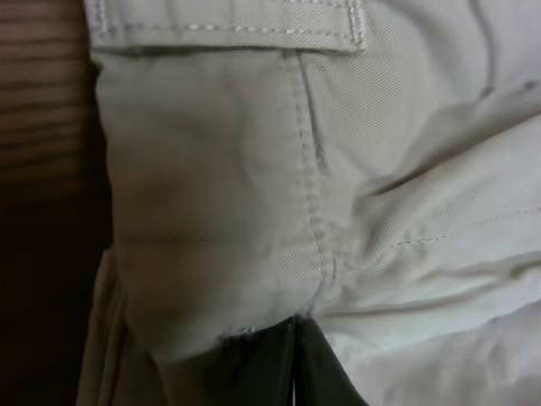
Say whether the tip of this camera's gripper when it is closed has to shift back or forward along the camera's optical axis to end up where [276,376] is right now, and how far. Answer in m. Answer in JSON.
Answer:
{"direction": "back", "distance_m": 0.031}

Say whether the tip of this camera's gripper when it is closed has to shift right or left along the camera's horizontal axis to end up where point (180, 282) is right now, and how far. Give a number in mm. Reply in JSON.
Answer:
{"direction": "left", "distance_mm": 26}

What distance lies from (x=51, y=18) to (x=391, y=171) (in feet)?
0.34

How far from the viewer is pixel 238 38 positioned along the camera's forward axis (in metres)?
0.10

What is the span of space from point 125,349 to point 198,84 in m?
0.07

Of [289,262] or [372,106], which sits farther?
[372,106]

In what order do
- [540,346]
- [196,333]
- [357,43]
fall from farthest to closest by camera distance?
[540,346]
[357,43]
[196,333]

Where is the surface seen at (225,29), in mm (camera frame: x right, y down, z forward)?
(-11, -45, 95)

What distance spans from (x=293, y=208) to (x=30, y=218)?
0.202 feet

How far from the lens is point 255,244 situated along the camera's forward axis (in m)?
0.09

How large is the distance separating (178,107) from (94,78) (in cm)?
2.1

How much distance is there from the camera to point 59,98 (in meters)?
0.09

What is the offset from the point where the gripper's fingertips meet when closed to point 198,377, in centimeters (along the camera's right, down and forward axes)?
(-2.3, 0.7, -0.8)

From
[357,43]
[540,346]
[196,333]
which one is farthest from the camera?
[540,346]

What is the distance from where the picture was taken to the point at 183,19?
91 mm

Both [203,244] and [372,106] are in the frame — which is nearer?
[203,244]

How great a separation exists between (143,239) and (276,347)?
0.04m

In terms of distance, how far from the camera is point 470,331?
13.3cm

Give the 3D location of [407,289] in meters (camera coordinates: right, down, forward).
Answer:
(0.045, 0.028, 0.117)

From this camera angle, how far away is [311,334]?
0.259 feet

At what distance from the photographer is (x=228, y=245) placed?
88mm

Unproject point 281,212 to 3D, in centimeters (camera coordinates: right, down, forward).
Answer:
(0.3, 0.2, 9.4)

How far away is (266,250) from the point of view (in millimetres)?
90

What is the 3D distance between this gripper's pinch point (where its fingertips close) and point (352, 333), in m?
0.03

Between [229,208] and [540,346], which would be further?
[540,346]

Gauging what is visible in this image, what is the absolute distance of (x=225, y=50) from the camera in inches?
3.87
